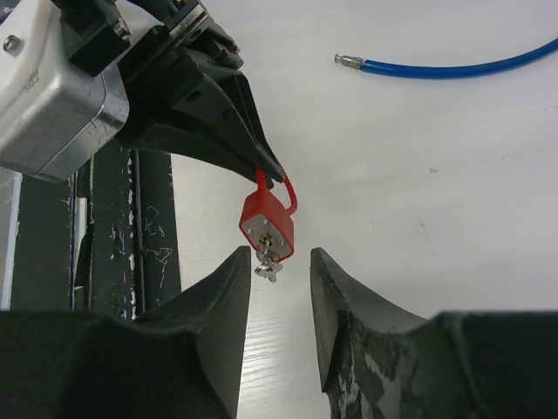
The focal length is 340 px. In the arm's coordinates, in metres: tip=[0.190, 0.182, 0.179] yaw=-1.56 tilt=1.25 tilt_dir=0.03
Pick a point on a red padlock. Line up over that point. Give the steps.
Red padlock: pixel (266, 222)
Where the gripper would land: (293, 303)
Offset right in the image ≈ -0.010 m
Offset up in the image ≈ 0.024 m
Image right, in the arm's axes = (cos(yaw), sin(yaw)) = (cos(-1.56), sin(-1.56)) = (0.011, -1.000)
Image up, in the arm's axes = (-sin(yaw), cos(yaw)) = (1.000, 0.011)
Move = offset right × image right + offset up × image up = -0.010 × (0.011, -1.000) + 0.024 × (1.000, 0.011) = (0.024, 0.010) m
Target = tip + move = (0.190, 0.182) + (0.024, 0.010) = (0.214, 0.192) m
Length of the move = √(0.024² + 0.010²) = 0.026 m
Already lined up (within 0.02 m)? 0.026 ≥ 0.02, so no
